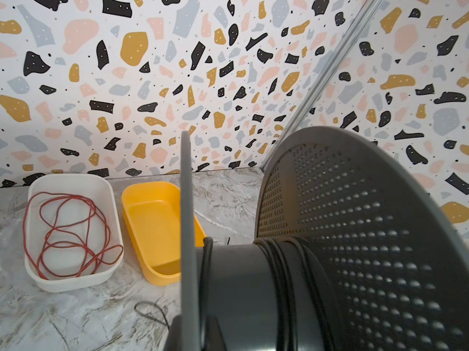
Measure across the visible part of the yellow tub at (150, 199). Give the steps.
Real size ≈ 24.4 cm
Opposite edges: (150, 182), (152, 283)
Size in the image = √((152 - 150)² + (283 - 182)²) = 101 px
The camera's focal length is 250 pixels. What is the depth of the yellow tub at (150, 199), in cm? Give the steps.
Depth = focal length · real size / size in the image = 250 · 24.4 / 101 = 60.4 cm
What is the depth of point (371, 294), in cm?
8.1
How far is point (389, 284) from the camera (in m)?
0.074
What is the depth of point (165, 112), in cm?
64.1
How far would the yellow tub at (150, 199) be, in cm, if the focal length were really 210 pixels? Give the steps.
Depth = focal length · real size / size in the image = 210 · 24.4 / 101 = 50.7 cm
